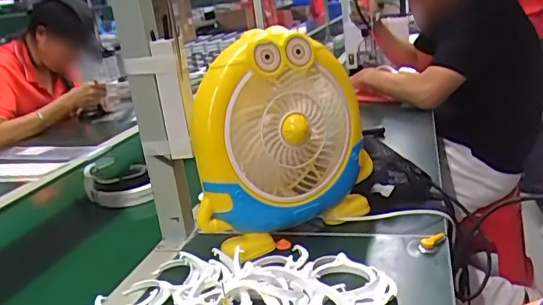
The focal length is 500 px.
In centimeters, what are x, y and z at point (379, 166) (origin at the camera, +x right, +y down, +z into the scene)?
(16.2, 2.1, 75.3)

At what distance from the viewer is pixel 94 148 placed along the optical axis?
124.4 cm

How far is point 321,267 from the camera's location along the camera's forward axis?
58.5cm

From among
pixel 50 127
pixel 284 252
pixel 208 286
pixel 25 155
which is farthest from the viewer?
pixel 50 127

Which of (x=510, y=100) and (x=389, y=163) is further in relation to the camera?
(x=510, y=100)

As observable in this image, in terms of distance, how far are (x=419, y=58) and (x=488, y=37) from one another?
0.434m

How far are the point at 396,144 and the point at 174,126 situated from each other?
2.353 feet

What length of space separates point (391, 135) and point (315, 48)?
66.1 centimetres

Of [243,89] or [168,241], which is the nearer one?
[243,89]

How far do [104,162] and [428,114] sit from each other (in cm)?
83.2

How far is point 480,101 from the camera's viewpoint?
4.527ft

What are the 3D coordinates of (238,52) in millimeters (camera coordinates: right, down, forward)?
(-41, -124, 620)

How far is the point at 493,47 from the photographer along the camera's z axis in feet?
4.597

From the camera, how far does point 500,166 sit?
1431 millimetres

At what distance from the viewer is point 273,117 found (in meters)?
0.648

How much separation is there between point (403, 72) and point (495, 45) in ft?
0.881

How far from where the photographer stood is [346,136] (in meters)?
0.694

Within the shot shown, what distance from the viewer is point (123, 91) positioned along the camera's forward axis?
2067mm

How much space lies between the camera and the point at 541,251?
199.8 cm

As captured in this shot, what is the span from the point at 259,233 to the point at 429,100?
2.627 feet

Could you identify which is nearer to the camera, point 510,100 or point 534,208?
point 510,100

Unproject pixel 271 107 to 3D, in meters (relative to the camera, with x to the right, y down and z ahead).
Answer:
(0.000, -0.057, 0.643)

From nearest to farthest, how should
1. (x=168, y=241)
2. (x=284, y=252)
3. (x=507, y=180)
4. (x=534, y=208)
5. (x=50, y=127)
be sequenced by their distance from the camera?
(x=284, y=252)
(x=168, y=241)
(x=507, y=180)
(x=50, y=127)
(x=534, y=208)
